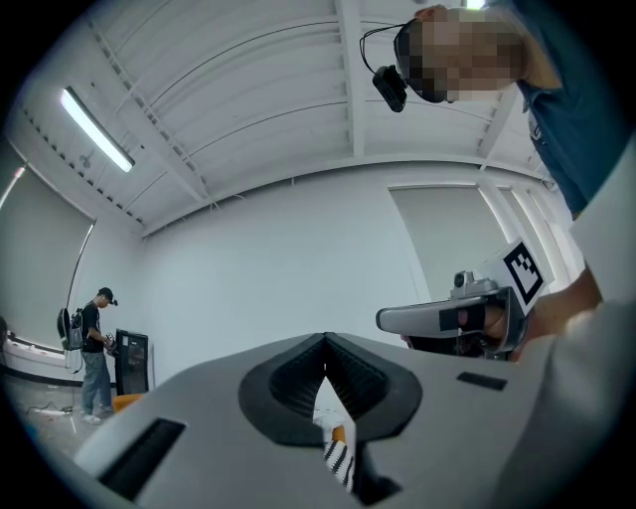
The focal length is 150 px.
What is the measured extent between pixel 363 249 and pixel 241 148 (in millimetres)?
1516

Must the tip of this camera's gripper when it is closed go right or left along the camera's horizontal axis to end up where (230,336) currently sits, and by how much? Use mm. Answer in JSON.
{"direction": "left", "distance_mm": 709}

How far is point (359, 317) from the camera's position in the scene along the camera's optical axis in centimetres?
91.4

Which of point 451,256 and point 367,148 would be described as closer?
point 451,256

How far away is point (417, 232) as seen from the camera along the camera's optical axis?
48.10 inches

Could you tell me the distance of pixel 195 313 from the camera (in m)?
1.120

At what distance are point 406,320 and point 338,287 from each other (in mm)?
911

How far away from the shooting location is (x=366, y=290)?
978 mm

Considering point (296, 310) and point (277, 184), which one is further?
point (277, 184)

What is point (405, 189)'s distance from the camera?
1449 mm

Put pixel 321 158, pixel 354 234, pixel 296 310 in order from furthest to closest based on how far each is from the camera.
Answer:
pixel 321 158 > pixel 354 234 > pixel 296 310

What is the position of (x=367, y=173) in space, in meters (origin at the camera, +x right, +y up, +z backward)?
(0.510, 0.881, -1.443)

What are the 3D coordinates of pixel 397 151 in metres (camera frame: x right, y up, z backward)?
(0.807, 1.089, -1.274)

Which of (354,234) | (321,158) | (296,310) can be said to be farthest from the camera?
(321,158)

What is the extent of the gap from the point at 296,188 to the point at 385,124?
43.80 inches

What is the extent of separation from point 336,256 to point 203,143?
5.607 feet

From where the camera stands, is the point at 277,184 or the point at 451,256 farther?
the point at 277,184

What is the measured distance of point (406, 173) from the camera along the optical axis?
1.380 meters

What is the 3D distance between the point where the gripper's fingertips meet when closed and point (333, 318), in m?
0.909

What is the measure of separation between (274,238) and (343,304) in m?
0.800

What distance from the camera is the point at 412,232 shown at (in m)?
1.227

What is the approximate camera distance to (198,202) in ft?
4.860

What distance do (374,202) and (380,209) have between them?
9.5 cm

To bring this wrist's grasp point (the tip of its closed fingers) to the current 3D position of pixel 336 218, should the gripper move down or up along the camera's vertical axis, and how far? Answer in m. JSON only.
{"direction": "up", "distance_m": 0.379}

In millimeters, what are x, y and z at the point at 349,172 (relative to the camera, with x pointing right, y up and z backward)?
(324, 906, -1486)

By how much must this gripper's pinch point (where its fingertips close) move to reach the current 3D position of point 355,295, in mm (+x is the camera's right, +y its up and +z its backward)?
(234, -214, -867)

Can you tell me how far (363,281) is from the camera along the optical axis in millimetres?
1008
